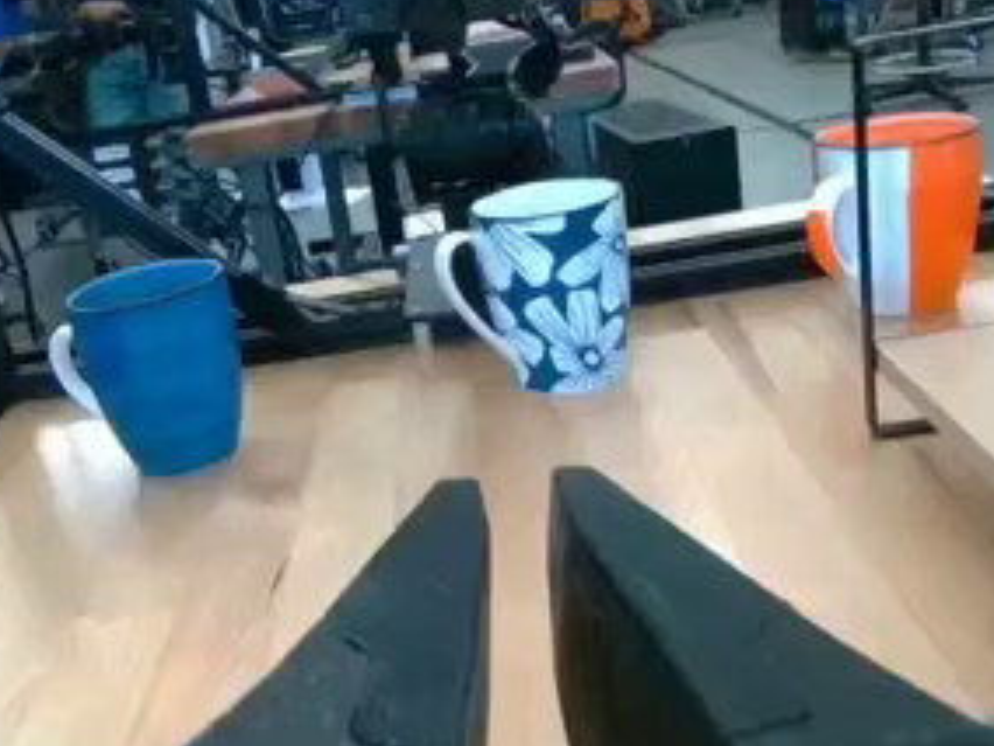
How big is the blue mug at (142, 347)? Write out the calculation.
Physical size ≈ 12.1 cm
Endpoints: (128, 271), (166, 474)
Size in pixels = √((166 - 128)² + (474 - 271)²) = 207 px
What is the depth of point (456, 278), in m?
0.654
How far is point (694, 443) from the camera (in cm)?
56.2
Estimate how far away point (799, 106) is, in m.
4.048
